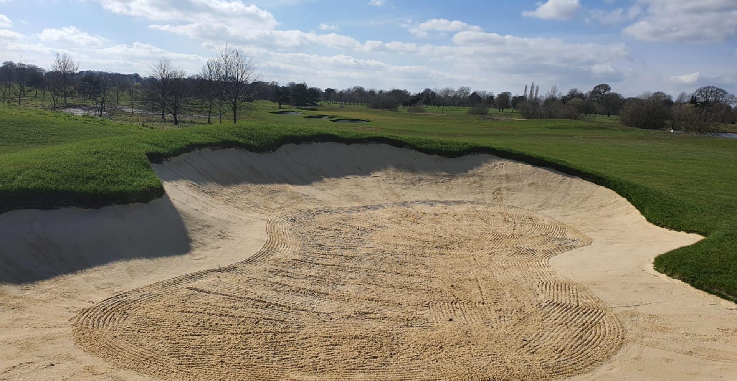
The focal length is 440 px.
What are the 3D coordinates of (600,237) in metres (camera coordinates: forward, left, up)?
(15.31, -8.09, -1.63)

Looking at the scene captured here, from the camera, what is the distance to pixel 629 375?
7473 mm

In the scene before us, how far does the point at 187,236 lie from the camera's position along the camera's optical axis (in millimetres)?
12031

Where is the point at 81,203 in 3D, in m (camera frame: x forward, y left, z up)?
(11.03, 7.22, -0.33)

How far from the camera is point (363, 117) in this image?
2766 inches

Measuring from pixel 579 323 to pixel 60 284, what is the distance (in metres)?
10.7

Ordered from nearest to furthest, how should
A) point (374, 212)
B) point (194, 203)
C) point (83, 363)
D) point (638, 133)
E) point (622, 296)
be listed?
point (83, 363)
point (622, 296)
point (194, 203)
point (374, 212)
point (638, 133)

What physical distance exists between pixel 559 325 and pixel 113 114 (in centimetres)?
5616

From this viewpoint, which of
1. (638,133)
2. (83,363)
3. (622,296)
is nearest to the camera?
(83,363)

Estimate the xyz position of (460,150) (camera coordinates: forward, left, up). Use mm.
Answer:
(22047, -4640, 1987)

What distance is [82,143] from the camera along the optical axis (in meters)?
15.2

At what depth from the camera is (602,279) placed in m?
11.3

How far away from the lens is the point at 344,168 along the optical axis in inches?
794

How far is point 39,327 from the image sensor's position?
24.6 feet

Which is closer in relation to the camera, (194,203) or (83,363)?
(83,363)

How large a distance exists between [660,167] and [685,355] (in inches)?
876

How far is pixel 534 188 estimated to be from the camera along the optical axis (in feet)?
65.2

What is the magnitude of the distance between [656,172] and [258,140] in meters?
21.7

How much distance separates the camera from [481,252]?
13.2m

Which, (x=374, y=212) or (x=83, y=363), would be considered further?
(x=374, y=212)

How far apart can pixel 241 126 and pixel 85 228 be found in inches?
413

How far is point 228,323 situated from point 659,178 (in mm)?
23296
